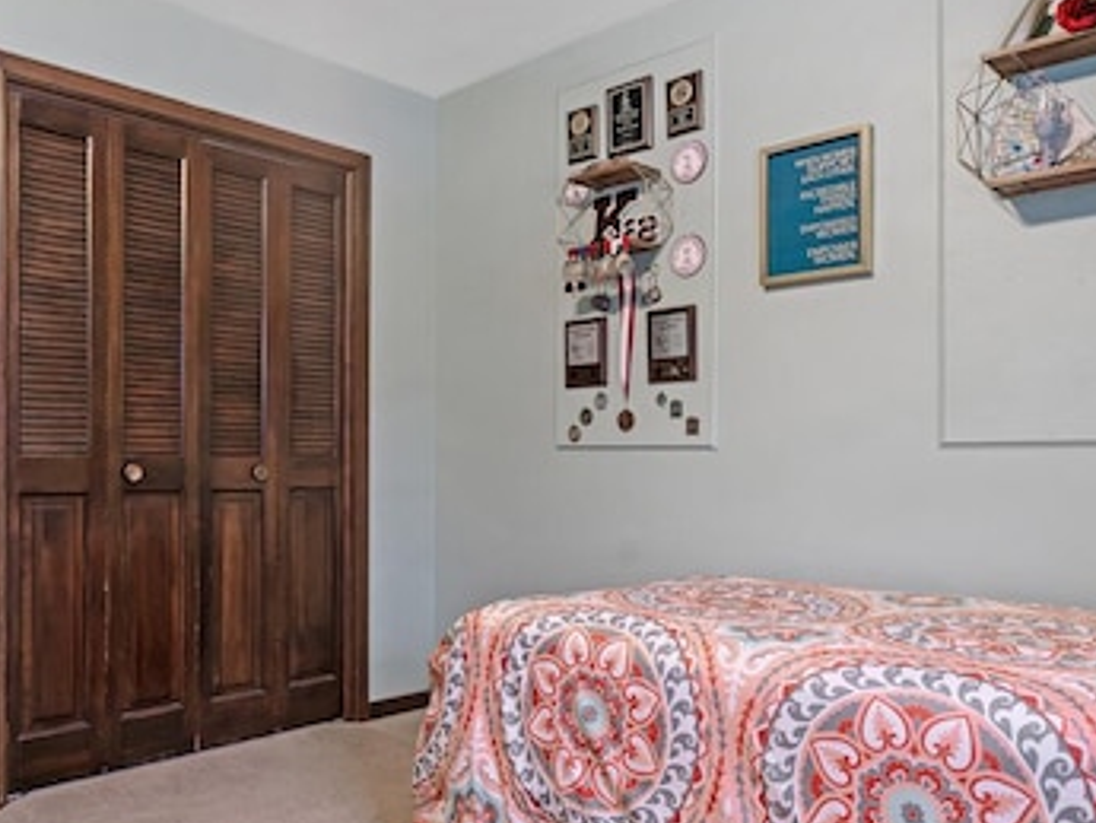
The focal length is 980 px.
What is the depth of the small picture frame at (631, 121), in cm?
323.0
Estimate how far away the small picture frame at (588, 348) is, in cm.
336.3
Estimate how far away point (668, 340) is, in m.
3.131
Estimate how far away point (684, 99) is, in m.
3.084
